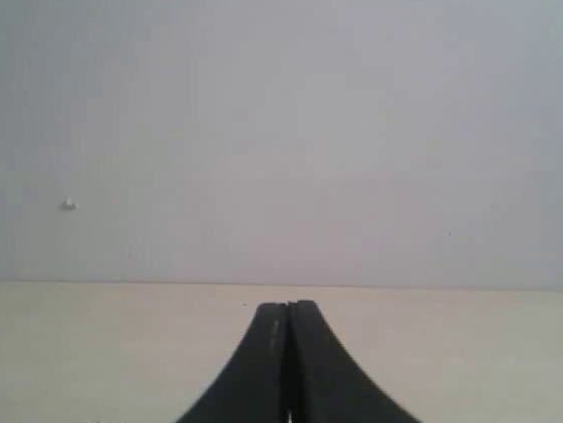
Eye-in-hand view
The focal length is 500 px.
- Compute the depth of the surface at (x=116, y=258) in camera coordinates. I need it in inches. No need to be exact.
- 30 inches.
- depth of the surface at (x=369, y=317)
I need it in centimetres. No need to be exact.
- 63 centimetres.
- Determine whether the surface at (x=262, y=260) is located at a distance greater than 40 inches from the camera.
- No.
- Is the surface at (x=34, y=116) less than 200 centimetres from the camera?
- Yes.
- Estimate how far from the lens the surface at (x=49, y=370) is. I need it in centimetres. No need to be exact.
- 56 centimetres.
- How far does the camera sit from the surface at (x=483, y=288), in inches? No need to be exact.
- 27 inches.
